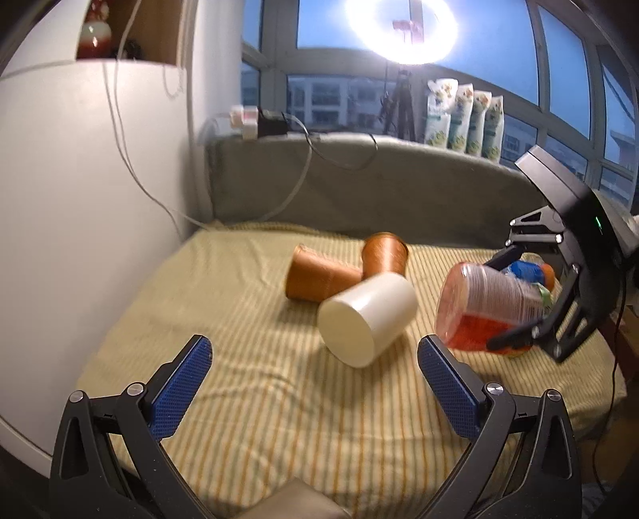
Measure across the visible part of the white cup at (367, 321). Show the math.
Physical size: about 10.8 cm
Edge pixels: (325, 343), (416, 297)
Size in the image = sqrt((416 - 325)^2 + (343 - 297)^2) = 102 px
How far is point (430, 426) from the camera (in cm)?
16.9
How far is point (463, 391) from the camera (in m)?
0.063
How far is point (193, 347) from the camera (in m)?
0.089
